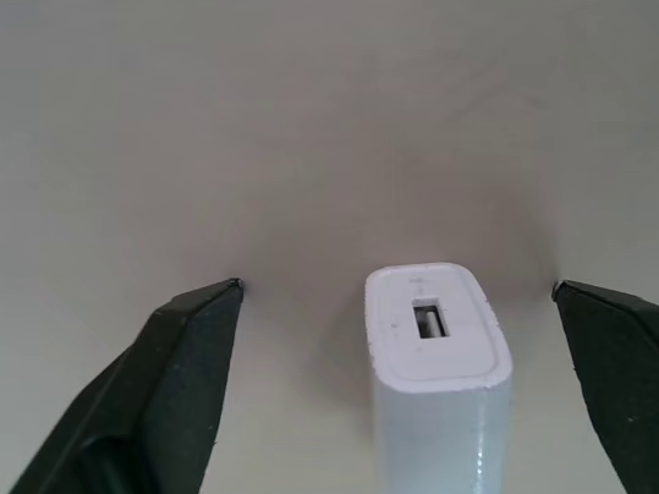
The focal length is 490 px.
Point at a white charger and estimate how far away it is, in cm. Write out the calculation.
Location: (438, 346)
Endpoints: (375, 413), (508, 401)
Apparent size = √((508 − 375)² + (413 − 401)²) = 134 px
Real size ≈ 2.2 cm
Distance = focal length × real size ÷ apparent size = 490 × 2.2 ÷ 134 = 8.0 cm
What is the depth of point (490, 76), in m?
0.08
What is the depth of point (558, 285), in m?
0.10
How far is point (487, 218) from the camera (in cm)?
9.4
